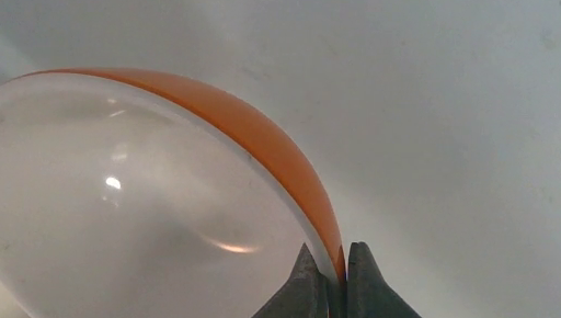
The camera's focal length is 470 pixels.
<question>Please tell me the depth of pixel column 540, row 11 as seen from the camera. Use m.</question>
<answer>0.162 metres.</answer>
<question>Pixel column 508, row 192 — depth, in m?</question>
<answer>0.190 metres.</answer>
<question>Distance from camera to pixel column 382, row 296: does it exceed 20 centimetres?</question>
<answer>No.</answer>
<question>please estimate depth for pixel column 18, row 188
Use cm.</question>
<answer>15.3 centimetres.</answer>
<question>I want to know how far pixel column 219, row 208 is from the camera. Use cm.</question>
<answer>17.0 centimetres.</answer>
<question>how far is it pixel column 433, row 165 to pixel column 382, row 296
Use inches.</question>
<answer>4.5 inches.</answer>
